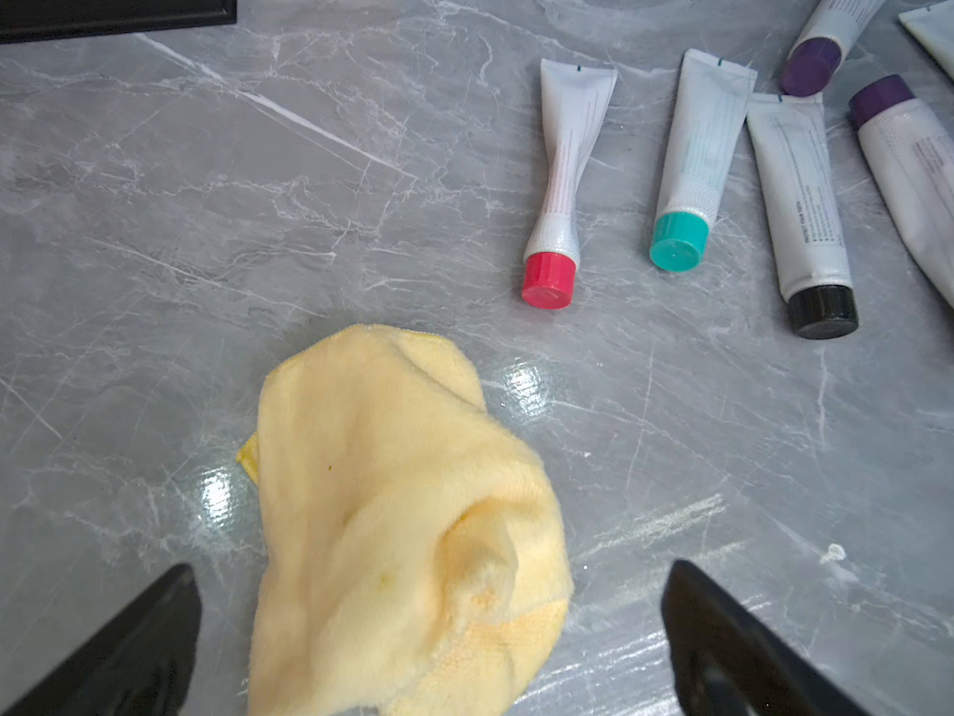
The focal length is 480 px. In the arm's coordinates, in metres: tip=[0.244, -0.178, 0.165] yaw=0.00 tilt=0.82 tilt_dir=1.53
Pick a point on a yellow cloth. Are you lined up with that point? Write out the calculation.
Yellow cloth: at (417, 579)
Spot straight below the gripper: (429, 548)
Error right in the image: about -0.005 m
Error up in the image: about -0.010 m
Image right, in the arm's axes = (cos(yaw), sin(yaw)) = (cos(0.00), sin(0.00)) = (1.000, 0.000)
Image up, in the arm's axes = (-sin(yaw), cos(yaw)) = (0.000, 1.000)
Move = error right * image right + error up * image up = -0.005 * (1.000, 0.000) + (-0.010) * (0.000, 1.000) = (-0.005, -0.010) m
Goal = tip + move = (0.244, -0.178) + (-0.005, -0.010) = (0.239, -0.188) m
Distance to move = sqrt((-0.005)^2 + (-0.010)^2) = 0.011 m
Lined up (within 0.02 m)? 0.011 < 0.02, so yes
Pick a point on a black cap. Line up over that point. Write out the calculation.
Black cap: at (825, 315)
Spot straight below the gripper: (429, 548)
Error right in the image: about 0.212 m
Error up in the image: about 0.103 m
Image right, in the arm's axes = (cos(yaw), sin(yaw)) = (cos(0.00), sin(0.00)) = (1.000, 0.000)
Image up, in the arm's axes = (-sin(yaw), cos(yaw)) = (0.000, 1.000)
Move = error right * image right + error up * image up = 0.212 * (1.000, 0.000) + 0.103 * (0.000, 1.000) = (0.212, 0.103) m
Goal = tip + move = (0.244, -0.178) + (0.212, 0.103) = (0.456, -0.075) m
Distance to move = sqrt(0.212^2 + 0.103^2) = 0.236 m
Lined up before moving (within 0.02 m)? 0.236 >= 0.02, so no
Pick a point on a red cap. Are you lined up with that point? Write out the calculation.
Red cap: at (550, 270)
Spot straight below the gripper: (429, 548)
Error right in the image: about 0.063 m
Error up in the image: about 0.122 m
Image right, in the arm's axes = (cos(yaw), sin(yaw)) = (cos(0.00), sin(0.00)) = (1.000, 0.000)
Image up, in the arm's axes = (-sin(yaw), cos(yaw)) = (0.000, 1.000)
Move = error right * image right + error up * image up = 0.063 * (1.000, 0.000) + 0.122 * (0.000, 1.000) = (0.063, 0.122) m
Goal = tip + move = (0.244, -0.178) + (0.063, 0.122) = (0.307, -0.056) m
Distance to move = sqrt(0.063^2 + 0.122^2) = 0.137 m
Lined up (within 0.02 m)? 0.137 >= 0.02, so no
